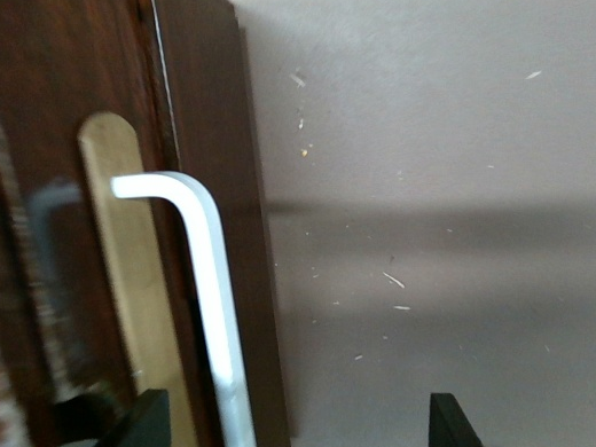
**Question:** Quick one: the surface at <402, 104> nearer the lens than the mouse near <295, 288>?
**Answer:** no mouse in this image

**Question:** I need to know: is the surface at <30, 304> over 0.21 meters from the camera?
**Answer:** no

